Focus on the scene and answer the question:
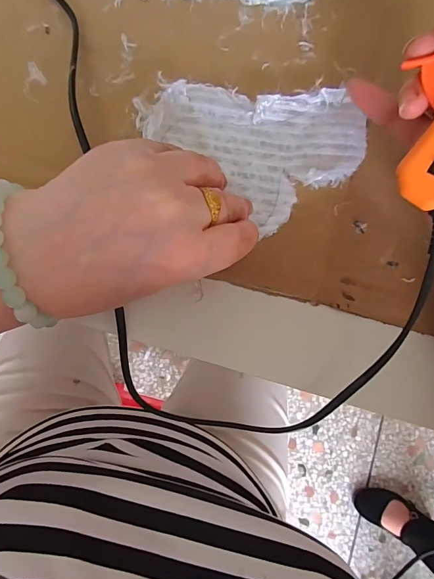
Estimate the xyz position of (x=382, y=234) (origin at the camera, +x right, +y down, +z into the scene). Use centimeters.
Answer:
(10.7, -3.4, 25.1)

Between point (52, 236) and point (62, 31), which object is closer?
point (52, 236)

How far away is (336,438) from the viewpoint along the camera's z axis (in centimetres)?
102.4

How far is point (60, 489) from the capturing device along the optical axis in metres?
0.168

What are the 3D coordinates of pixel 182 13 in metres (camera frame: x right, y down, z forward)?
(-0.022, -0.173, 0.248)

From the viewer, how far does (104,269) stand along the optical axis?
0.162 meters

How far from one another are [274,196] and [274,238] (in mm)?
27

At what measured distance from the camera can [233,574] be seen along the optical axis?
0.582 feet

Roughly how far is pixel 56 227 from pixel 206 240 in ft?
0.217

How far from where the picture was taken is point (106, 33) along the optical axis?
0.790ft

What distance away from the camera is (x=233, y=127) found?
24.4cm

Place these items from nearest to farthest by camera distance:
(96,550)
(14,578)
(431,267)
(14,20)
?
(14,578), (96,550), (431,267), (14,20)

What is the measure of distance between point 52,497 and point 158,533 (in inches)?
2.19

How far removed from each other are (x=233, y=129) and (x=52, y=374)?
1.048 feet

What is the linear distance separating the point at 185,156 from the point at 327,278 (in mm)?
120

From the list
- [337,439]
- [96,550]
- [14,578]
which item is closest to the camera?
[14,578]

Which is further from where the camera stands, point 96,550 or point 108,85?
point 108,85

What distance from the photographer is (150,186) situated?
6.11 inches

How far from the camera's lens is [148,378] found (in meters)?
0.982

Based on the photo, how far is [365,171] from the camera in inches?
9.94

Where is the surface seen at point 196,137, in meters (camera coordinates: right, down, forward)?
(-0.013, -0.094, 0.239)

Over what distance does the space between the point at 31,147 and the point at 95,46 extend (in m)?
0.076

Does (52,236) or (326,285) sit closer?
(52,236)
